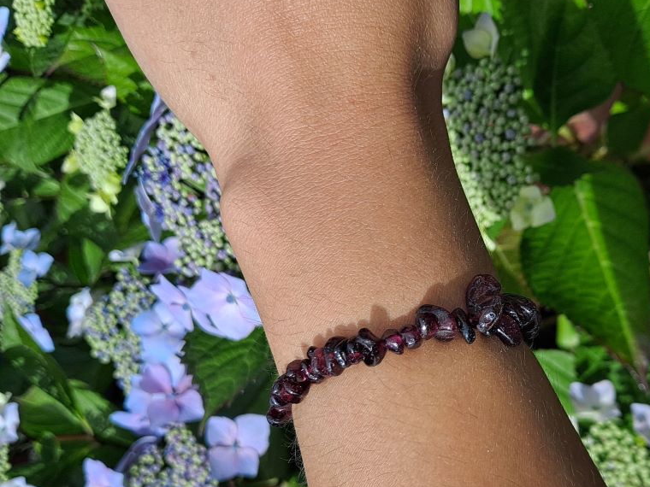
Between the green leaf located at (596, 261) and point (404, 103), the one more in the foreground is point (404, 103).
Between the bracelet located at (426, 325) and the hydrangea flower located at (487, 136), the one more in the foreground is the bracelet.
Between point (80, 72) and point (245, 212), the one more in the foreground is point (245, 212).
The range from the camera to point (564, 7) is 398 mm.
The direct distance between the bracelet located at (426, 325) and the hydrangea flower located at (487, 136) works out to 122 mm.
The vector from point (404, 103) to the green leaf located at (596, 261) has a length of 118 mm.
